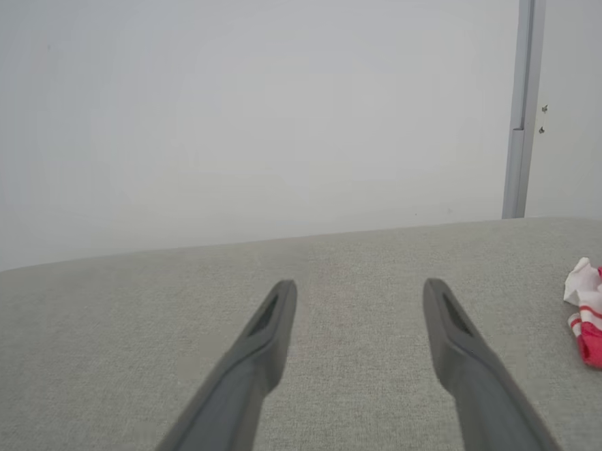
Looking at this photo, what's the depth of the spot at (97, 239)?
Approximately 77.1 cm
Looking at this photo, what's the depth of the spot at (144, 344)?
Approximately 33.1 cm
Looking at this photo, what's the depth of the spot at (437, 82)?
Approximately 54.0 cm
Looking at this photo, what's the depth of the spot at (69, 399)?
Approximately 29.2 cm
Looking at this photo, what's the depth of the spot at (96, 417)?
Approximately 26.9 cm
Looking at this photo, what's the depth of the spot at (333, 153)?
Approximately 62.0 cm
